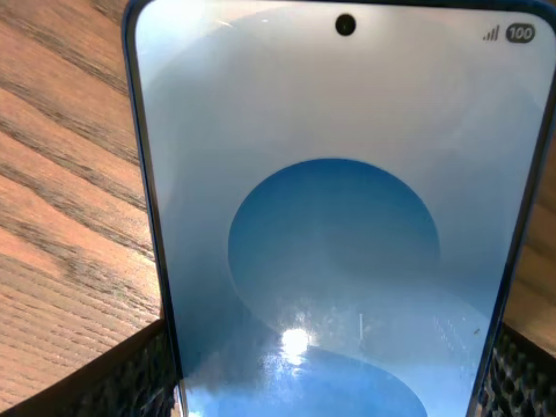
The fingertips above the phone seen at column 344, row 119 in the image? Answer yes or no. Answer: no
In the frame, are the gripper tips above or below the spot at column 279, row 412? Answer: above
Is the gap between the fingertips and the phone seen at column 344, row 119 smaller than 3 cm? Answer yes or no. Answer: no
